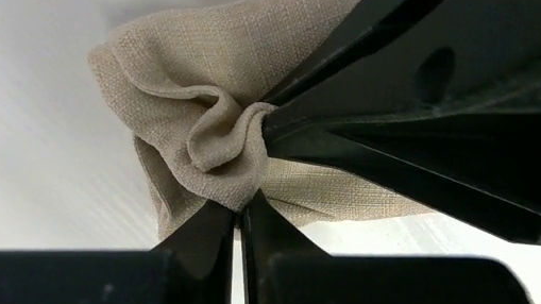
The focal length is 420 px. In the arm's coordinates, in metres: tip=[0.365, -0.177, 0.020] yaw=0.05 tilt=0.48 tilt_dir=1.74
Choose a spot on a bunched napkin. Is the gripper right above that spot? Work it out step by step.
Bunched napkin: at (192, 80)
Going straight down, the gripper lands at: (237, 174)
Error right in the image ≈ -0.012 m
Error up in the image ≈ 0.041 m
Image right, in the arm's axes = (cos(yaw), sin(yaw)) = (cos(0.05), sin(0.05)) = (0.999, 0.050)
Image up, in the arm's axes = (-sin(yaw), cos(yaw)) = (-0.050, 0.999)
Move = error right · image right + error up · image up = -0.012 · (0.999, 0.050) + 0.041 · (-0.050, 0.999) = (-0.014, 0.040) m
Goal = tip + move = (0.365, -0.177) + (-0.014, 0.040) = (0.351, -0.137) m
Length of the move = √((-0.014)² + 0.040²) = 0.042 m
Lined up (within 0.02 m)? 0.042 ≥ 0.02, so no
